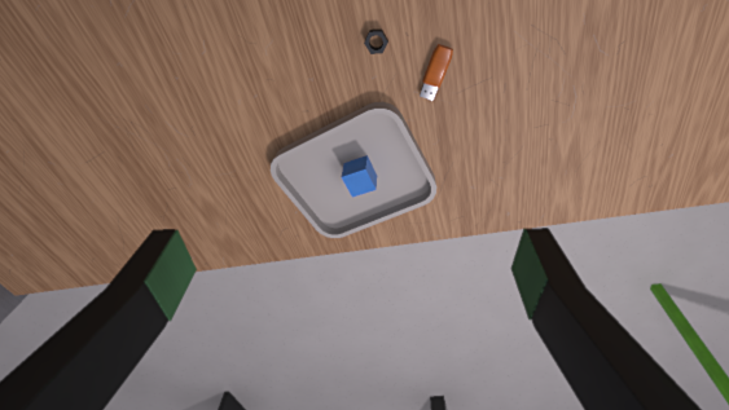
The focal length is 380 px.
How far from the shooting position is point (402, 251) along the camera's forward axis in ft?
5.60

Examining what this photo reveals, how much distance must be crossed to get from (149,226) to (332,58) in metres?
0.29

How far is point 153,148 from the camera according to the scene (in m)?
0.37

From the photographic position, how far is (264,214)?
0.41m

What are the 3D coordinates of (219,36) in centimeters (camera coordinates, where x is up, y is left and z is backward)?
(13.2, 11.4, -30.0)

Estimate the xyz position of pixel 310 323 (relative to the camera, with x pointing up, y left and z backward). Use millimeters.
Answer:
(-659, 297, -2094)

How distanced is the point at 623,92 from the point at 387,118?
0.648 feet

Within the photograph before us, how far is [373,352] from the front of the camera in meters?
2.23

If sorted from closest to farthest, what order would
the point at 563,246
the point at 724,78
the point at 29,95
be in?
the point at 724,78 < the point at 29,95 < the point at 563,246

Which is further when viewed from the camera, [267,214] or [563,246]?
[563,246]

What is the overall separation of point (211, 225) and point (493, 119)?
0.32m

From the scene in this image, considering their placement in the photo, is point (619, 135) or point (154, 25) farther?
point (619, 135)

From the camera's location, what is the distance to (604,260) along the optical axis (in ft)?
5.45

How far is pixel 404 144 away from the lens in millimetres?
343

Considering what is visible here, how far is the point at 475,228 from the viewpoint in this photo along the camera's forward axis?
403 mm

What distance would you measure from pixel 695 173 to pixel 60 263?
0.71m

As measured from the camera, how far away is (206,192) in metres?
0.40
